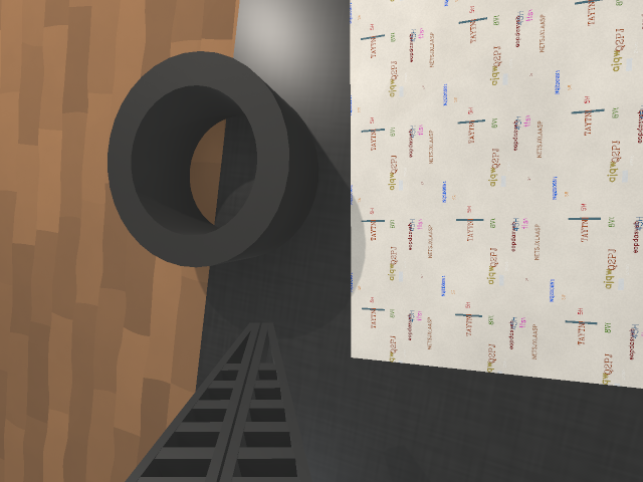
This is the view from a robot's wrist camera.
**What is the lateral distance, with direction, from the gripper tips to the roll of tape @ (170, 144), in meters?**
0.070 m left

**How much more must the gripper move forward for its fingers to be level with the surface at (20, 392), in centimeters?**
8.7 cm

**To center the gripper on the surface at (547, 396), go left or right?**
Right

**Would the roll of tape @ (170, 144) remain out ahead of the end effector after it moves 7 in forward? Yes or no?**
No

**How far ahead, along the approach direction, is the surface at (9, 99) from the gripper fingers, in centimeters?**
19.3 cm

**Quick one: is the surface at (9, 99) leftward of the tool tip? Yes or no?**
Yes

